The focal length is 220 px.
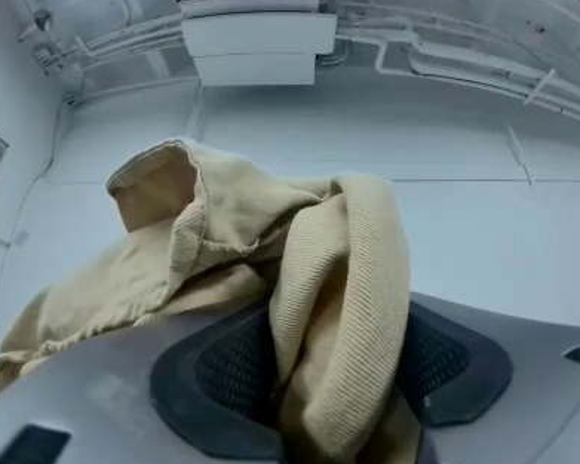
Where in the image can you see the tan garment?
(331,312)

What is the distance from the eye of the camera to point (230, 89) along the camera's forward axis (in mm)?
1751

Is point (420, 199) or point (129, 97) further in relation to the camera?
point (129, 97)

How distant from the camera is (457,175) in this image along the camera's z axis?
1.275m

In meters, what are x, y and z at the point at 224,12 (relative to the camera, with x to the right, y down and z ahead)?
(-0.467, -1.292, 0.970)

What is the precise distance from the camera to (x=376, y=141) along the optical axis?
4.689 feet

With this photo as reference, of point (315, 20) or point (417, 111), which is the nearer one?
point (315, 20)

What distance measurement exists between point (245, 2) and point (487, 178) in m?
2.041

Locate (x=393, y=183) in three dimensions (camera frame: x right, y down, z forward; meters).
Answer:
(0.667, -0.303, 1.322)

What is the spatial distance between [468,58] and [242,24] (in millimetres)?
1482

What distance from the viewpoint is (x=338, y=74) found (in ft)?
5.522

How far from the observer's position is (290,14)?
3.075 ft

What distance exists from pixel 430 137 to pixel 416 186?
498 mm

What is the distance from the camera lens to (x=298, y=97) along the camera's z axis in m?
1.639

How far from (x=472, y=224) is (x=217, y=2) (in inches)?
83.87

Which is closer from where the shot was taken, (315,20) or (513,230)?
(315,20)

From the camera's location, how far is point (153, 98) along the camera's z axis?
174.6 centimetres

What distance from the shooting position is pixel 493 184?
121.6 cm
